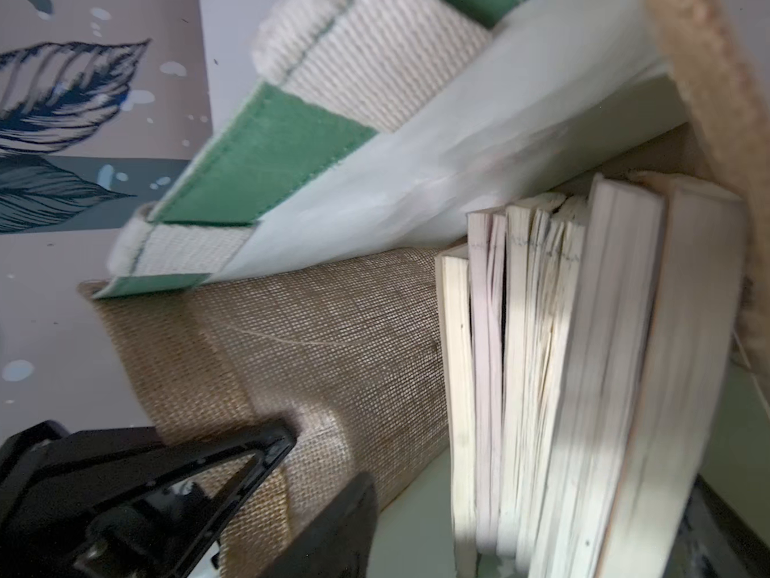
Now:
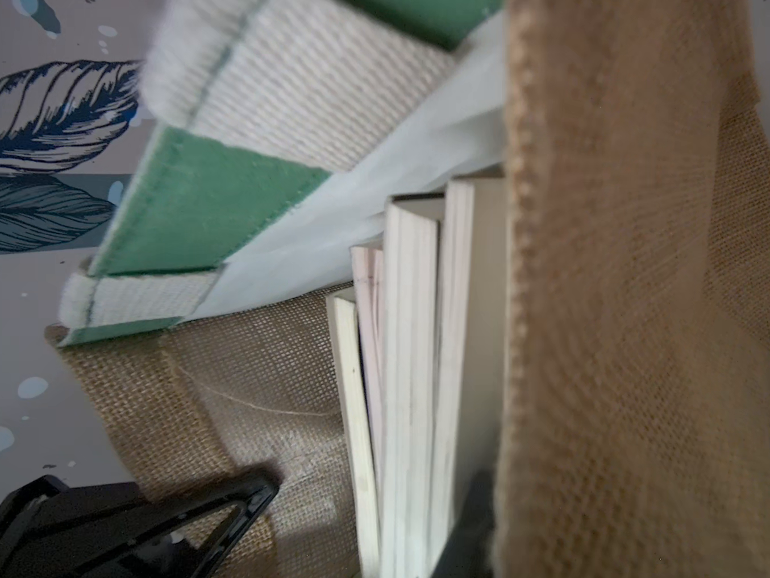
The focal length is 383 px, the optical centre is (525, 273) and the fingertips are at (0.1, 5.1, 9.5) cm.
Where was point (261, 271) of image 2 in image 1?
[287, 232]
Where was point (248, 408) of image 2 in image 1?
[267, 359]
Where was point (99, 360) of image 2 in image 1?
[129, 310]
